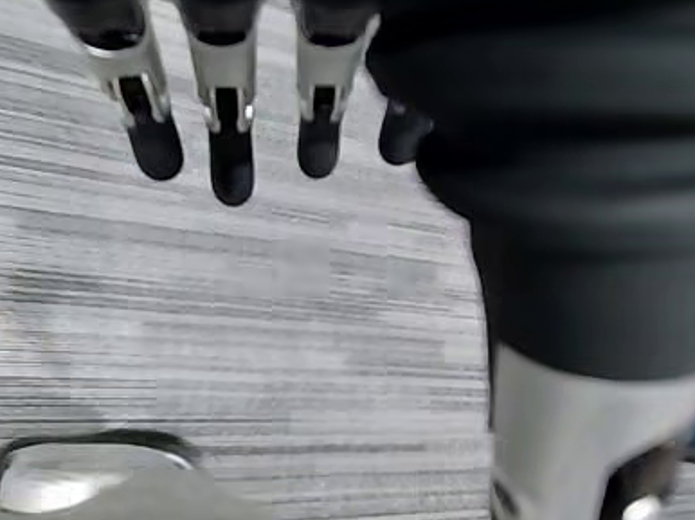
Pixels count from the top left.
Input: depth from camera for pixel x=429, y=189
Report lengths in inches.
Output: 2.6 inches
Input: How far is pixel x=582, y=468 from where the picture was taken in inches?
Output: 3.1 inches
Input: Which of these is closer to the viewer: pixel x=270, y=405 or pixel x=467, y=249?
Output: Pixel x=270, y=405
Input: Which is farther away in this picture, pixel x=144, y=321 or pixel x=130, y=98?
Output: Pixel x=144, y=321
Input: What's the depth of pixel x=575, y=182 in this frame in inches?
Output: 2.2 inches
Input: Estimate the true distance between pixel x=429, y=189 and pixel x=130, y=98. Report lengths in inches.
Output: 4.3 inches
